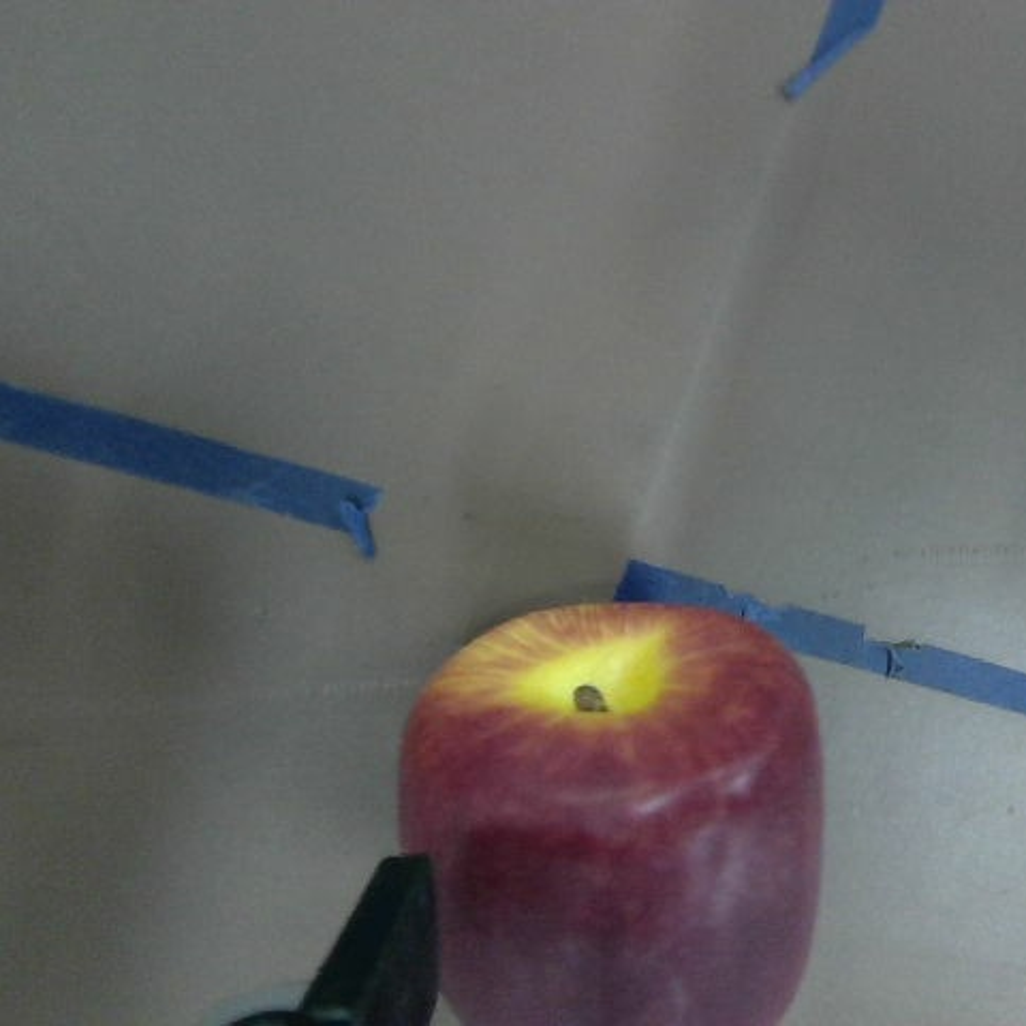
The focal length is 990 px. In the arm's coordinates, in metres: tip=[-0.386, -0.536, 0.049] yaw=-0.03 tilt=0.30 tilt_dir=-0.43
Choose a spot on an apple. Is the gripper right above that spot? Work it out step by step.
Apple: pixel (612, 770)
Spot straight below the gripper: (730, 872)
Offset right in the image ≈ -0.018 m
Offset up in the image ≈ 0.018 m
Image right, in the arm's axes = (cos(yaw), sin(yaw)) = (cos(-0.03), sin(-0.03)) = (1.000, -0.030)
Image up, in the arm's axes = (-sin(yaw), cos(yaw)) = (0.030, 1.000)
Move = offset right × image right + offset up × image up = -0.018 × (1.000, -0.030) + 0.018 × (0.030, 1.000) = (-0.017, 0.019) m
New position = tip + move = (-0.386, -0.536) + (-0.017, 0.019) = (-0.403, -0.517) m
Length of the move = √((-0.017)² + 0.019²) = 0.025 m
Lined up (within 0.02 m)? 0.025 ≥ 0.02, so no
